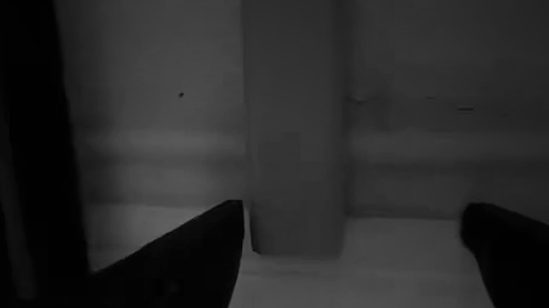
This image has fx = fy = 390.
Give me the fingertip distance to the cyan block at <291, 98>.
Approximately 4 centimetres
